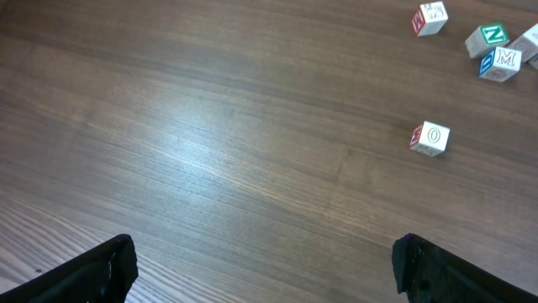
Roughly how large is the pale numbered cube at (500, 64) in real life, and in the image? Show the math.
Physical size ≈ 4.3 cm
Opposite edges: (497, 81), (503, 48)
Apparent size = sqrt((503 - 497)^2 + (81 - 48)^2) = 34 px
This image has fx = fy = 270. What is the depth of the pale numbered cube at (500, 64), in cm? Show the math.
Distance from the camera = focal length * physical size / apparent size = 270 * 4.3 / 34 = 34.1 cm
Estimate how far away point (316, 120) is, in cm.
37.9
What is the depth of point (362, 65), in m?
0.399
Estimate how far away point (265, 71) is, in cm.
40.5
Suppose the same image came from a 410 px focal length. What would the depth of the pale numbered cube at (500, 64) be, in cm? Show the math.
Distance from the camera = focal length * physical size / apparent size = 410 * 4.3 / 34 = 51.9 cm
